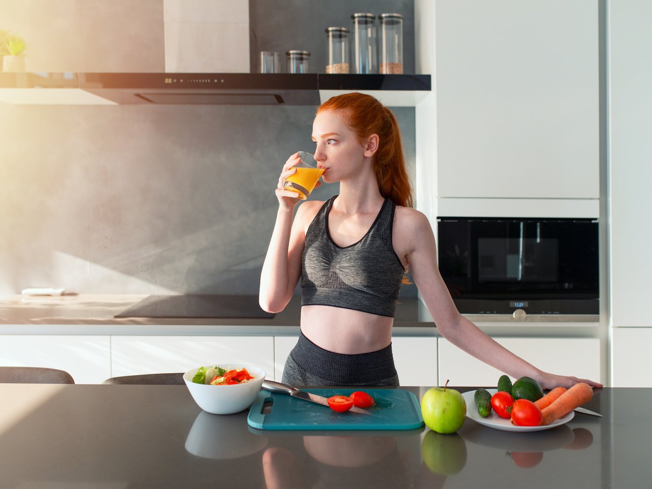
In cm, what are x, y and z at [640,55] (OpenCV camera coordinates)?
(128, -77, 211)

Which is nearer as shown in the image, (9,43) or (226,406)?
(226,406)

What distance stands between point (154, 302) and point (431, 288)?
1649 mm

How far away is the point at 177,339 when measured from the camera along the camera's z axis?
214cm

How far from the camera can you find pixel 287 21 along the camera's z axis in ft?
8.84

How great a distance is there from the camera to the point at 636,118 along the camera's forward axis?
212 centimetres

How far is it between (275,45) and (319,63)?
9.7 inches

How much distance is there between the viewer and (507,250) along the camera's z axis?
2163 mm

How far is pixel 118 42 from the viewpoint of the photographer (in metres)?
2.70

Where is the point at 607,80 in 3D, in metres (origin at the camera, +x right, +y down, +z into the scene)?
(1.16, -0.68, 2.14)

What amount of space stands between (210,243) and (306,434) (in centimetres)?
199

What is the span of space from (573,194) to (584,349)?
2.10ft

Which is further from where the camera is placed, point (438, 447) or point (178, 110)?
point (178, 110)

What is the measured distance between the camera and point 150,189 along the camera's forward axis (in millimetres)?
2745

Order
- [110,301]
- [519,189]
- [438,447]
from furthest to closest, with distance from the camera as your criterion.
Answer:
[110,301], [519,189], [438,447]

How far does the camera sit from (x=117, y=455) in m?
0.82

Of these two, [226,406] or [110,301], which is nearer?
[226,406]

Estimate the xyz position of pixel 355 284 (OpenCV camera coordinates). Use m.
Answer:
(0.08, 0.11, 1.36)

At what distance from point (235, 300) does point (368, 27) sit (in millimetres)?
1457

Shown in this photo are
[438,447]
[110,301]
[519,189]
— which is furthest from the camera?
[110,301]

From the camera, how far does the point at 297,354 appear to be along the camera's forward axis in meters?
1.41

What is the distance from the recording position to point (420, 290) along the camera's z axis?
1357 mm

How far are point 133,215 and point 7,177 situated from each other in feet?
2.25
